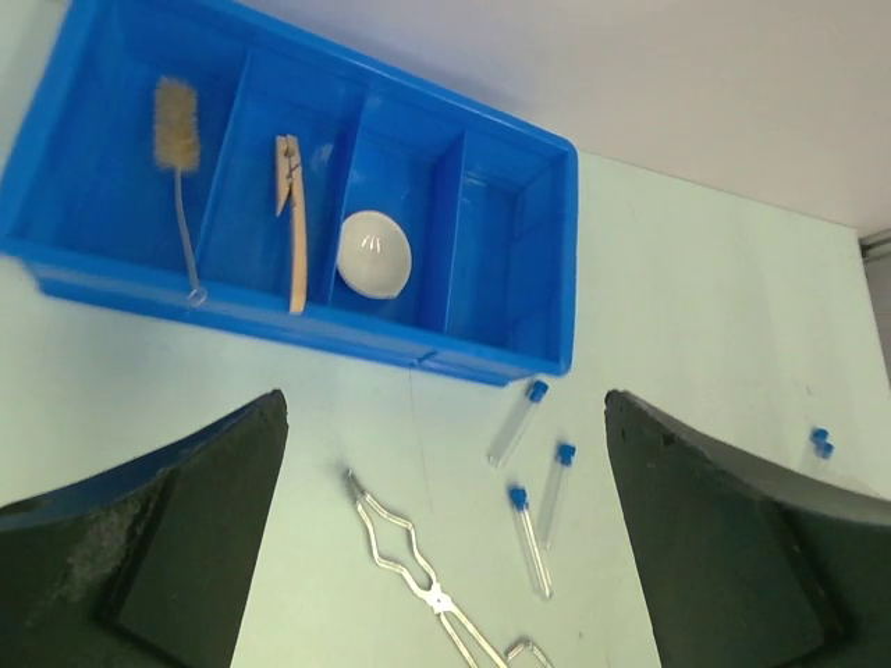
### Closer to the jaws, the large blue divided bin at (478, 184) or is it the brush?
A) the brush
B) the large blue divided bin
A)

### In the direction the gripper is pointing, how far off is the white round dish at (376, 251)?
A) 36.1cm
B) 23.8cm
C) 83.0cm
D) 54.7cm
B)

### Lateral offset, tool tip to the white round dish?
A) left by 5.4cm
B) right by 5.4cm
A)

